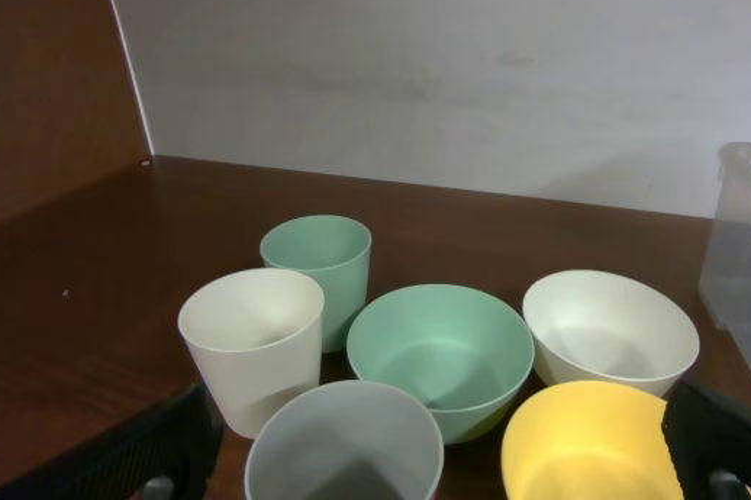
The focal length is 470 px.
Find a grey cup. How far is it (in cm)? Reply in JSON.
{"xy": [347, 444], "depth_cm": 22.7}
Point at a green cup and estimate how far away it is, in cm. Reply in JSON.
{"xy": [440, 339], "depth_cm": 36.6}
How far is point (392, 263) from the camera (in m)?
0.474
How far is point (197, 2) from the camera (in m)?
0.592
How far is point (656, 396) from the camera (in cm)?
29.2
